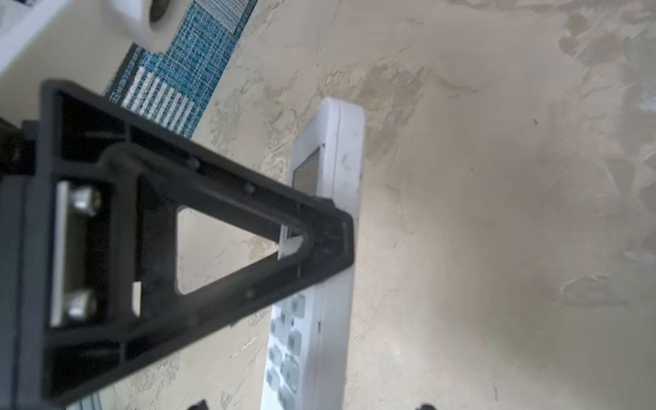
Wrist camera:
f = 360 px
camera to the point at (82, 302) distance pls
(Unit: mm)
71 millimeters
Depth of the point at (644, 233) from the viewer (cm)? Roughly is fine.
16 centimeters
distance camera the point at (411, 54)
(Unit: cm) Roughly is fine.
31 centimeters
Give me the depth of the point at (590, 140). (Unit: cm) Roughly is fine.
19 centimeters
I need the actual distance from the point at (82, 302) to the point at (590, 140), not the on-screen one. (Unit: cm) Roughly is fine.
22 centimeters
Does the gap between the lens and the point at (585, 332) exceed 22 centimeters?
no
